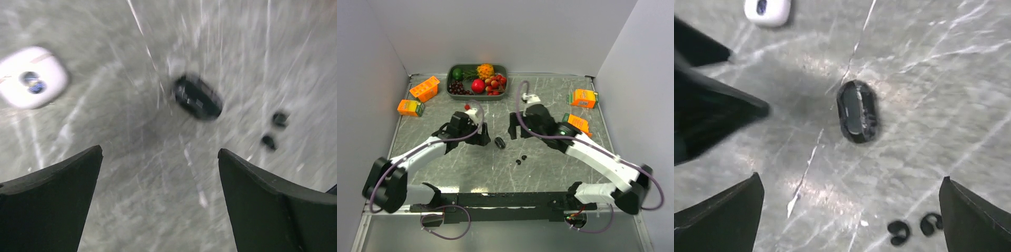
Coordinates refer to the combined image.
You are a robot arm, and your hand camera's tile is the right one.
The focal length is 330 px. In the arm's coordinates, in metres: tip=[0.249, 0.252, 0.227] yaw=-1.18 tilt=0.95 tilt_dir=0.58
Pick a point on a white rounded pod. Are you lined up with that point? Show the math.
White rounded pod: pixel (767, 5)
Spot straight below the gripper: (908, 172)
Error right in the picture ≈ -0.154 m
Error up in the picture ≈ 0.187 m
Picture right, in the arm's axes = (cos(yaw), sin(yaw)) = (cos(-1.18), sin(-1.18)) = (0.381, -0.925)
Picture up, in the arm's axes = (-sin(yaw), cos(yaw)) = (0.925, 0.381)
Move = error right × picture right + error up × picture up = -0.154 × (0.381, -0.925) + 0.187 × (0.925, 0.381) = (0.114, 0.214) m
Target = tip + move = (0.249, 0.252) + (0.114, 0.214) = (0.363, 0.466) m
Distance to move = √(0.114² + 0.214²) = 0.242 m
Lined up (within 0.02 m)? 0.242 ≥ 0.02, so no
